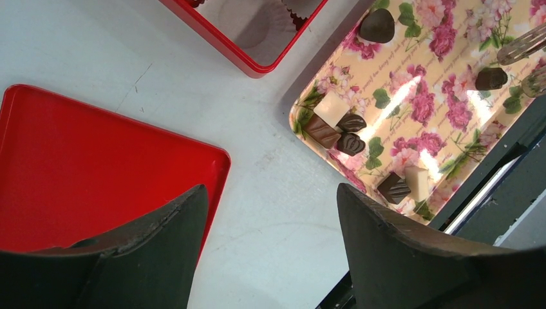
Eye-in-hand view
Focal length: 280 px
Which of the image's two halves, right or left, should you print if you want the part of the tray at [95, 167] out of the print?
Answer: right
Which side edge, left or right, could the tray at [95, 167] reach only after the longer sideways trip?
Answer: right
